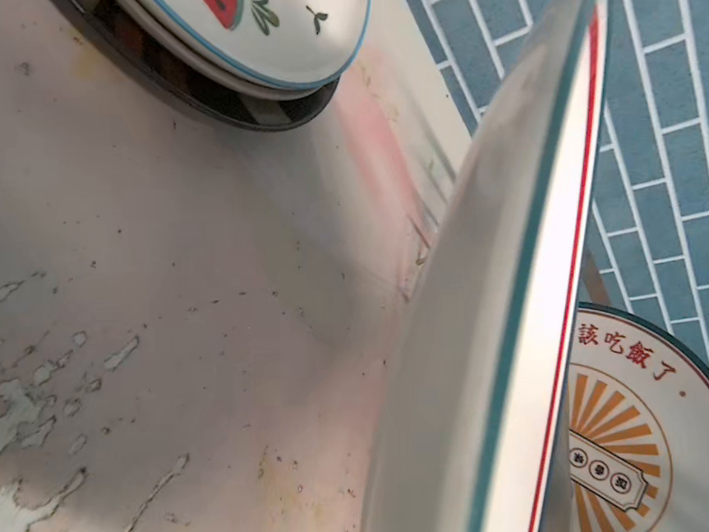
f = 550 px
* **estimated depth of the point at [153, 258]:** 20.8 cm.
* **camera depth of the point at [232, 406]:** 22.8 cm.
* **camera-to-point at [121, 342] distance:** 19.1 cm.
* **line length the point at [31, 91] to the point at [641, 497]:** 35.2 cm.
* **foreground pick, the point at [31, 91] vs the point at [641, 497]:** The point at [31, 91].
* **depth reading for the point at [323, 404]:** 28.1 cm.
